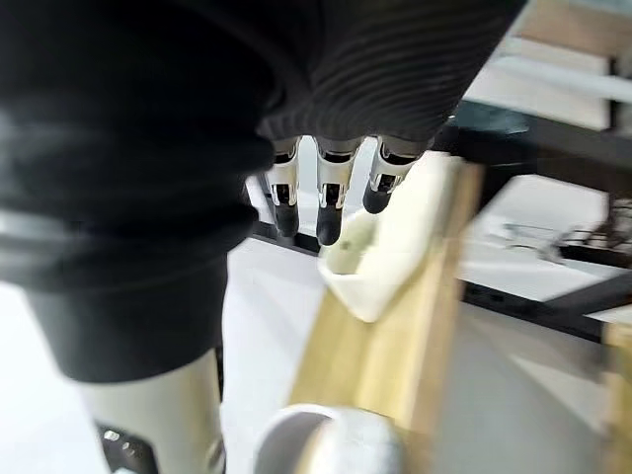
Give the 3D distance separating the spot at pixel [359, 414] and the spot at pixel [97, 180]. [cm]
18.4 centimetres

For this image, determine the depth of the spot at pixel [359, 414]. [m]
0.177 metres

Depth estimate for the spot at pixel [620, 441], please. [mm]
310 millimetres

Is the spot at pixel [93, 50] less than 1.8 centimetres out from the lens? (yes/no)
No

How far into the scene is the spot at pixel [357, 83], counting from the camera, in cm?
6.3 centimetres

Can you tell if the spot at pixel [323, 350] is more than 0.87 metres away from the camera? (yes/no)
No

